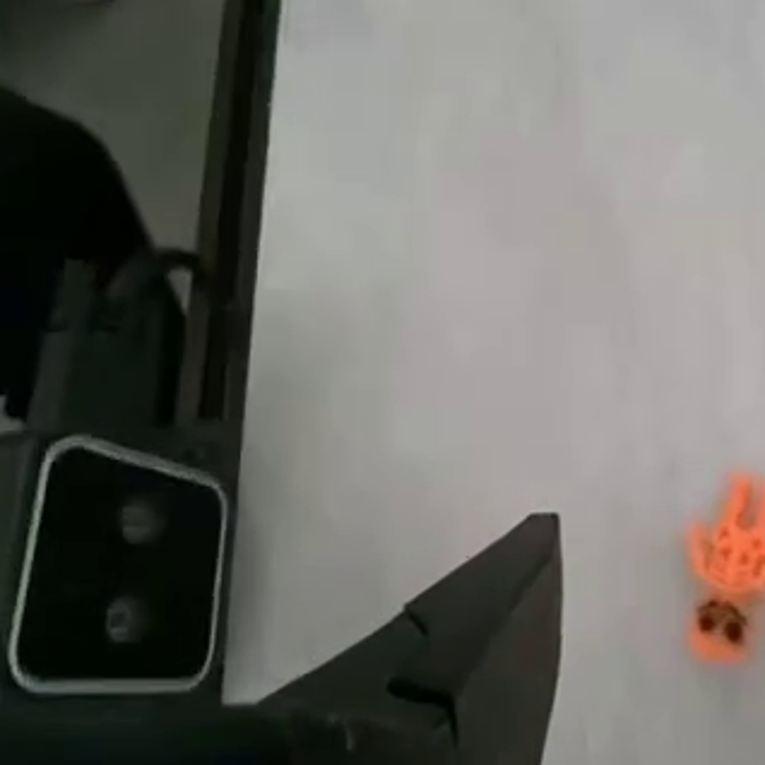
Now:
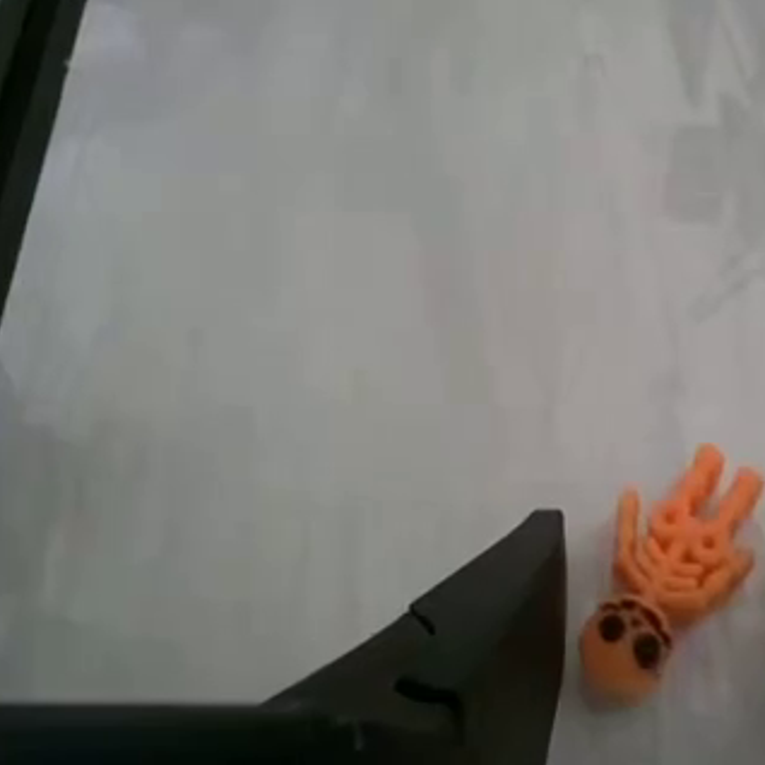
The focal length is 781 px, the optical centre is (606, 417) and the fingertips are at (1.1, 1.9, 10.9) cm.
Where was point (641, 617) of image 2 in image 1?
[726, 611]
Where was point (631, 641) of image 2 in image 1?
[722, 631]
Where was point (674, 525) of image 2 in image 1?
[727, 535]
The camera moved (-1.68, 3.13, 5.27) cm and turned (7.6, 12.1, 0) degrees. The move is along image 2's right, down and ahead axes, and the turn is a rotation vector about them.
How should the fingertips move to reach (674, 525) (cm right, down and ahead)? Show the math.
In image 1: (727, 535)
Lens distortion: small
With the camera's turn undone = (727, 535) rotated by (-7.6, -12.1, 0) degrees = (562, 642)
Shift in y = 642 - 525 = 117 px
Pixels from centre = 642 - 417 = 225 px
Depth = (focal length · move down - pixels from centre · move ahead) / shift = (781 · 3.13 - 225 · 5.27) / 117 = (2444.53 - 1185.75) / 117 = 1258.78 / 117 = 10.8 cm
Right of the camera = (x - centre x) · depth / focal length = (674 - 606) · 10.8 / 781 = 0.9 cm
Down from the camera = (y - centre y) · depth / focal length = (525 - 417) · 10.8 / 781 = 1.5 cm
Offset = (right, down, depth) - fingertips = (0.9, 1.5, 10.8) - (1.1, 1.9, 10.9) = (-0.2, -0.4, -0.1) cm
Between the fingers? yes
